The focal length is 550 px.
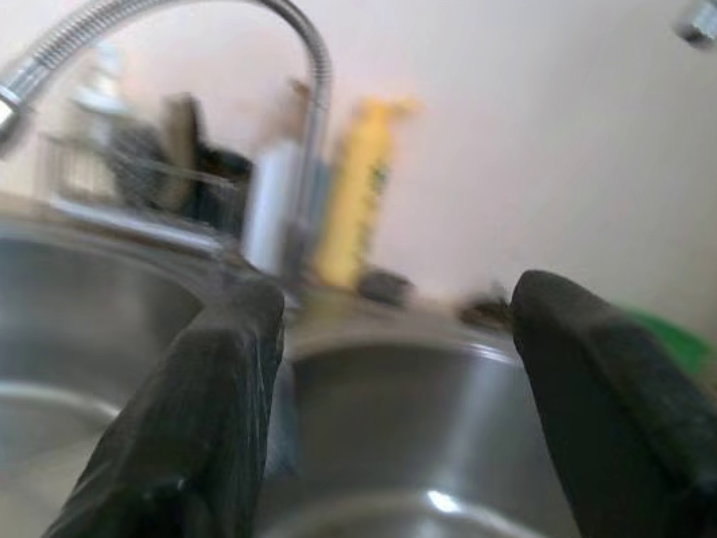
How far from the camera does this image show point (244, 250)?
544 mm

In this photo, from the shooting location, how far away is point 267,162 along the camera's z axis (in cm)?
51.9

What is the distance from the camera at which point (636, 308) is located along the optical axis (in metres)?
0.57

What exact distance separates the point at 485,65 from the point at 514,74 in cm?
2.9

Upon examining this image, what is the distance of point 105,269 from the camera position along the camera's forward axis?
51.0 centimetres

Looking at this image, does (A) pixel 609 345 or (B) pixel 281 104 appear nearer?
(A) pixel 609 345

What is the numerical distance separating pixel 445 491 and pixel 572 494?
1.433 ft

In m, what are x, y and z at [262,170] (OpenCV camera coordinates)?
(-0.092, -0.095, 0.522)

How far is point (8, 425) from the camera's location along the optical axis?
48.1 cm

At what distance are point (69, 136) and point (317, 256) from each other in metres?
0.31

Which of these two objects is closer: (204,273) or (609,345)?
(609,345)

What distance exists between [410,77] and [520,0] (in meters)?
0.13

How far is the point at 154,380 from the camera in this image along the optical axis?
66 mm

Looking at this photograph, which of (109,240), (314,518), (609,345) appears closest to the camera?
(609,345)

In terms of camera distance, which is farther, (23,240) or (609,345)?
(23,240)

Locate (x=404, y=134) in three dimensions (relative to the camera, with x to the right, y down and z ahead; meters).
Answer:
(0.048, -0.137, 0.551)

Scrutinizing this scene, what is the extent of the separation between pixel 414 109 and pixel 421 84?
0.085 ft

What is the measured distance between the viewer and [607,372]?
6.6cm

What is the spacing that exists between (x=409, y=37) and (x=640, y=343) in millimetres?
524

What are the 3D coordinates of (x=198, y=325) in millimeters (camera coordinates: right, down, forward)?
(-22, 8, 75)

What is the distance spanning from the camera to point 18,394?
503mm

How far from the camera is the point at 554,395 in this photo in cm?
8.3

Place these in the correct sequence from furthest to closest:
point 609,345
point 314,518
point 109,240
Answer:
1. point 109,240
2. point 314,518
3. point 609,345
